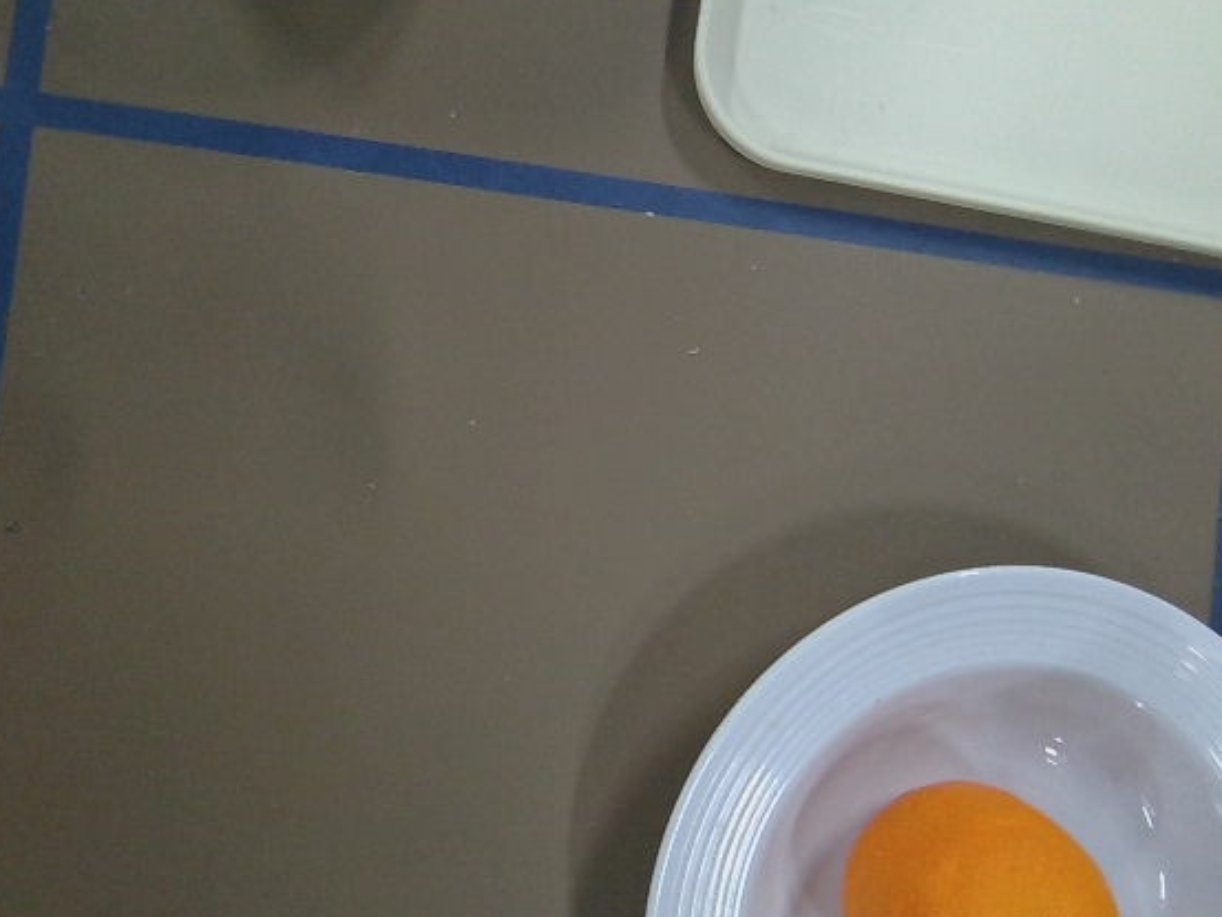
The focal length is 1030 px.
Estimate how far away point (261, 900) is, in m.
0.306
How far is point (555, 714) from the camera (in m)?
0.317
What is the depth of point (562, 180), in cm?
32.3
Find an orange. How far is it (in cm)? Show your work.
Location: (973, 900)
Edges: (845, 890), (1108, 890)
Size in the image = 1108 - 845 = 263 px
Actual size ~ 7.1 cm
Depth = focal length * actual size / size in the image = 1030 * 7.1 / 263 = 27.8 cm
